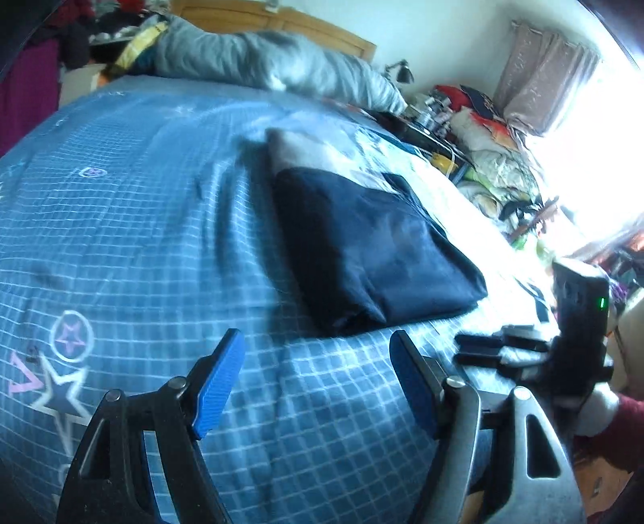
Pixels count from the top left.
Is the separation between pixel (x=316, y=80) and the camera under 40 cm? no
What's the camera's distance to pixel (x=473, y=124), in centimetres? It's about 142.7 cm away.
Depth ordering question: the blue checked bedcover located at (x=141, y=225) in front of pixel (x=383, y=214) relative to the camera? yes
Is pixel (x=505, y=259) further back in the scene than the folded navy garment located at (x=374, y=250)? yes
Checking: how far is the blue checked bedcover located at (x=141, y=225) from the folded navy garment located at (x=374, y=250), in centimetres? It's about 24.7 cm.
